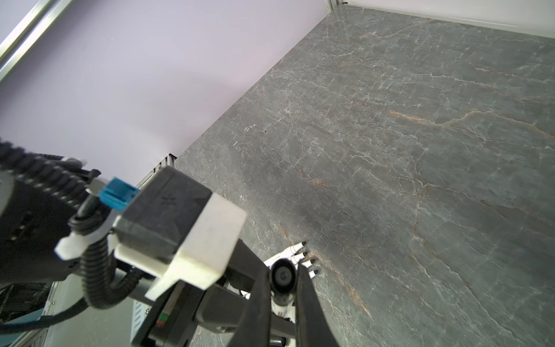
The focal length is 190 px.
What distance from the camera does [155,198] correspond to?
8.0cm

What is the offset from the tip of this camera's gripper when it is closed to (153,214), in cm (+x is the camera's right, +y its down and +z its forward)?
(-4.9, -3.3, -1.8)

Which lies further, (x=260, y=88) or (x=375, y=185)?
(x=260, y=88)

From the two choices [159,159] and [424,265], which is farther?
[159,159]

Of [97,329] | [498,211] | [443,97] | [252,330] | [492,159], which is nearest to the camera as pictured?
[252,330]

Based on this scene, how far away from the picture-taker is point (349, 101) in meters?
0.389

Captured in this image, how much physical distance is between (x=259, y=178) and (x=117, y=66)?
1.483 feet

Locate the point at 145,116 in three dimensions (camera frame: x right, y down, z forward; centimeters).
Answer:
(-40.0, -14.0, 57.5)

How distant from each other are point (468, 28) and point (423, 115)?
0.180m

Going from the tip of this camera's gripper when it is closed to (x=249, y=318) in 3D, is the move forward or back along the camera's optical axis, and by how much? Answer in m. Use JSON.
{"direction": "back", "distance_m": 0.032}

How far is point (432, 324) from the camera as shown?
199mm

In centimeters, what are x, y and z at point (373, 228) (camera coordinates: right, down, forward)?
(12.6, 7.8, 26.5)

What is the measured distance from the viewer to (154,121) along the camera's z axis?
591 millimetres

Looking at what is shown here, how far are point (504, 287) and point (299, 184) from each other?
26.1 cm

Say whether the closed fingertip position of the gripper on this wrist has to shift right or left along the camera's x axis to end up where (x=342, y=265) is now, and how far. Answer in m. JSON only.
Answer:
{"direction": "right", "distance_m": 0.084}

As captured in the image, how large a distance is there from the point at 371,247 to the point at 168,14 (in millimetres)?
630

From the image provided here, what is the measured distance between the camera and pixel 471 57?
30.6 centimetres

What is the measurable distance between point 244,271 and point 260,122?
1.330 feet

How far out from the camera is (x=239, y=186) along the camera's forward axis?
436 millimetres

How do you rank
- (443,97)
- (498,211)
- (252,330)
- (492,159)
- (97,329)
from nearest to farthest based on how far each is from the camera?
(252,330)
(498,211)
(492,159)
(443,97)
(97,329)

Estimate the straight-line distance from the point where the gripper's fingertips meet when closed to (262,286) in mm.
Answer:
20

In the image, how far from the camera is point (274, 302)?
9.0 cm

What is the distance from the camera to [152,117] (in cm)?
58.3

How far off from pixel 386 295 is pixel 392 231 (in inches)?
2.77

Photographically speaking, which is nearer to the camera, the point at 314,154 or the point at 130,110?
the point at 314,154

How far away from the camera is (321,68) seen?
1.584ft

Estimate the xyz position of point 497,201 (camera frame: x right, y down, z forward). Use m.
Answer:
(0.241, 0.036, 0.216)
